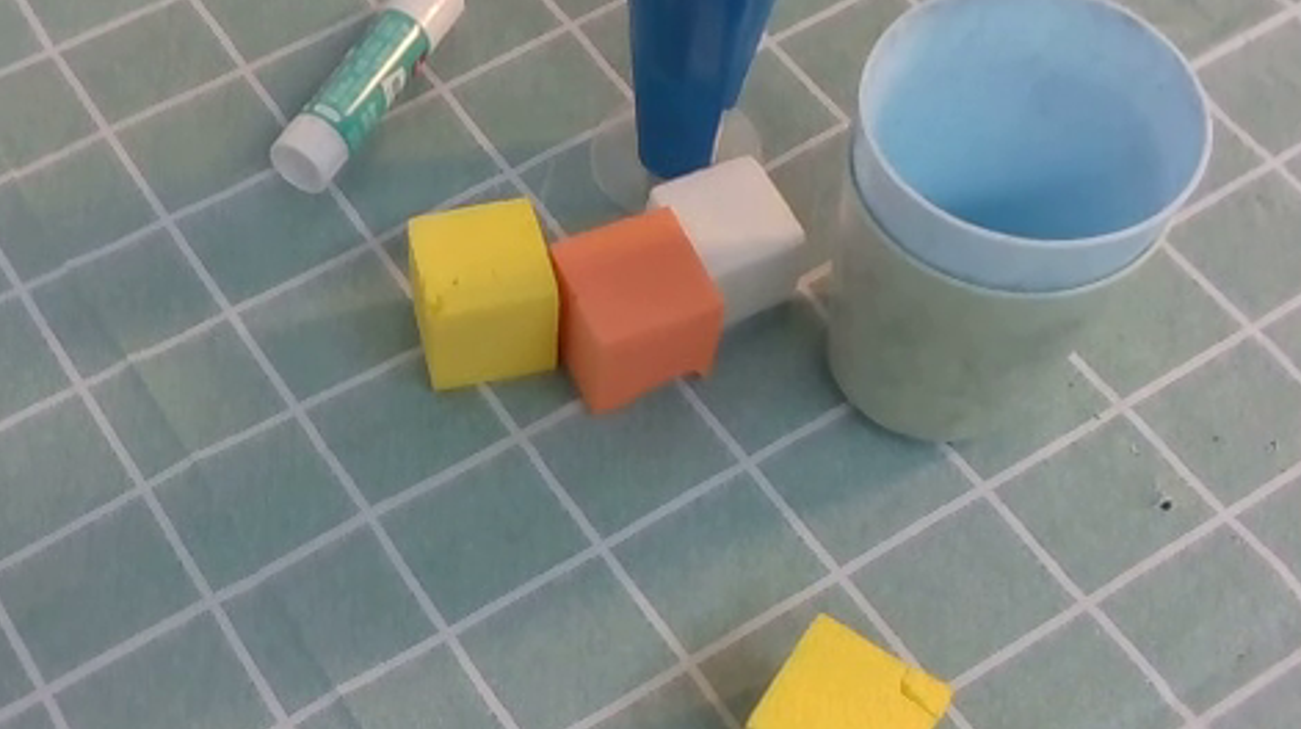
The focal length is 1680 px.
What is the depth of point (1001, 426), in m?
0.458
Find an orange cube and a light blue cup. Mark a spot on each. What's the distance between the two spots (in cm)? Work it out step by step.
Orange cube: at (639, 329), depth ≈ 43.3 cm
Light blue cup: at (1031, 139), depth ≈ 42.2 cm
Gap in the image plane ≈ 10.7 cm
Depth gap = 43.3 - 42.2 = 1.1 cm
Total distance = sqrt(gap in the image plane^2 + depth gap^2) = sqrt(10.7^2 + 1.1^2) = 10.8 cm
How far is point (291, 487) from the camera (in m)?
0.453
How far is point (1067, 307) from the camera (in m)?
0.381
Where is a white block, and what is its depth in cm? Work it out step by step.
Position in the image: (730, 208)
Edge pixels: (696, 173), (781, 299)
Span in pixels = sqrt((781 - 696)^2 + (299 - 173)^2) = 152 px
True span ≈ 4.2 cm
Depth = focal length * true span / span in pixels = 1680 * 4.2 / 152 = 46.4 cm
